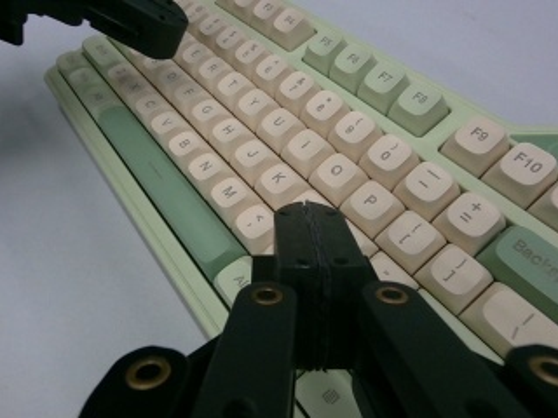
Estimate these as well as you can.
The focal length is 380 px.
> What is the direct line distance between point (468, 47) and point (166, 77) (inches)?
6.8
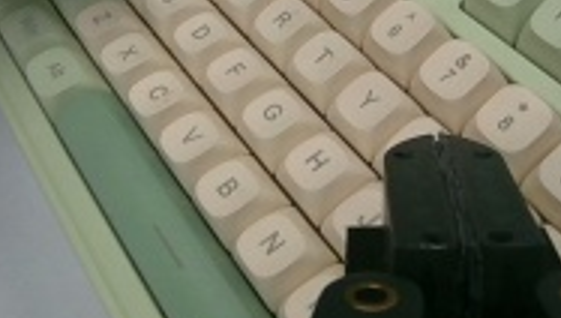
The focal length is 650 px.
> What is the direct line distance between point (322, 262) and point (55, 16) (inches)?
4.9
